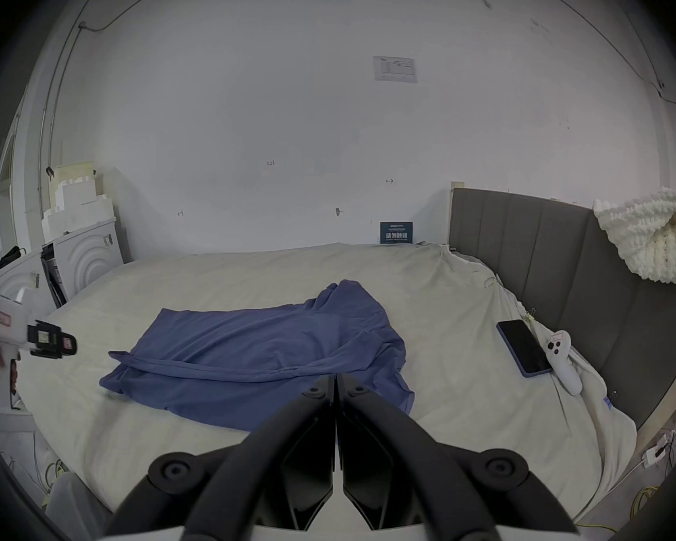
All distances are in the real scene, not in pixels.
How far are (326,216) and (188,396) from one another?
1.019 m

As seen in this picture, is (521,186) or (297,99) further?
(521,186)

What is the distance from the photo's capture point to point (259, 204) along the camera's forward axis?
116.1 centimetres

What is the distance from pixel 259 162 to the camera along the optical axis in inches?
42.48

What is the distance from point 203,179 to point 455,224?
4.506ft

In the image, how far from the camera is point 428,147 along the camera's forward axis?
1.011m

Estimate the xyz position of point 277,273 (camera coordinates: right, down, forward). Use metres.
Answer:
(-0.227, 0.009, 0.840)

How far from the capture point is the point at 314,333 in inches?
18.70

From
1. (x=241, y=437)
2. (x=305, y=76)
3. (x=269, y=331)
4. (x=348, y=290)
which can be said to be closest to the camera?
(x=241, y=437)

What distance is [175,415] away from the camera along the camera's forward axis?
27.3cm

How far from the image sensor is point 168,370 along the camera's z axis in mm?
352

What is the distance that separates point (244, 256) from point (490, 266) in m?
1.070

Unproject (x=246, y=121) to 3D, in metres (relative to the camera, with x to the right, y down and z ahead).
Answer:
(-0.486, -0.796, 0.997)

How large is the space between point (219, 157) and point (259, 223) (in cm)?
45.4

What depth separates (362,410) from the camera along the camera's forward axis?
0.230ft

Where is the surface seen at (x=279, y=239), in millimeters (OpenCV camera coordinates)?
(-321, -172, 1224)

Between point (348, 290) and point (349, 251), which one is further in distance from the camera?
point (349, 251)

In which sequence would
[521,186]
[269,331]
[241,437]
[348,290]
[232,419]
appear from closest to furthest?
[241,437] → [232,419] → [269,331] → [348,290] → [521,186]

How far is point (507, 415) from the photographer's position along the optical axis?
0.242m

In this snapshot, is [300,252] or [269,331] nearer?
[269,331]

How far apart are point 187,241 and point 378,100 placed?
53.87 inches

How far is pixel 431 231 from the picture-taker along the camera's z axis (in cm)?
116.8

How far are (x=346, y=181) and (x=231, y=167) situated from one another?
638 millimetres
